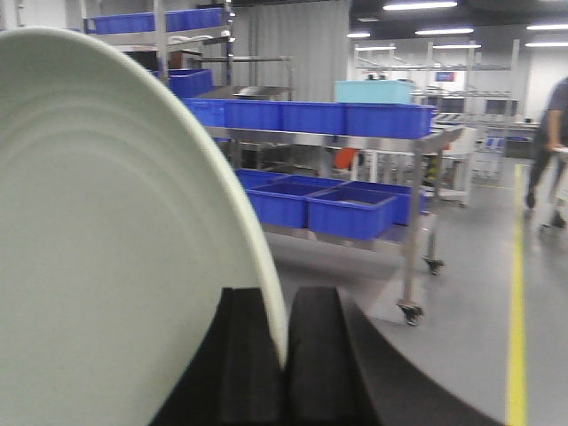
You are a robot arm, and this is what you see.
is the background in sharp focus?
no, the background looks a bit soft and blurry.

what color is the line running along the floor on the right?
yellow

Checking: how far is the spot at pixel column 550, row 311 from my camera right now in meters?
In camera coordinates, the spot at pixel column 550, row 311 has a depth of 2.25 m.

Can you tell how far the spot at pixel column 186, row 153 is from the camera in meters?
The distance between the lens and the spot at pixel column 186, row 153 is 0.13 m.

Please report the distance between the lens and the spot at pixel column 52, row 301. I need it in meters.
The spot at pixel column 52, row 301 is at a depth of 0.17 m.

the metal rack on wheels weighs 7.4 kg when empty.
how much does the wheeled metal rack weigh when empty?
7.4 kg

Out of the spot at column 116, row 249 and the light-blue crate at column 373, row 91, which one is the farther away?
Between the light-blue crate at column 373, row 91 and the spot at column 116, row 249, the one that lies farther from the camera is the light-blue crate.

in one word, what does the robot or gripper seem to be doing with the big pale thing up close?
holding

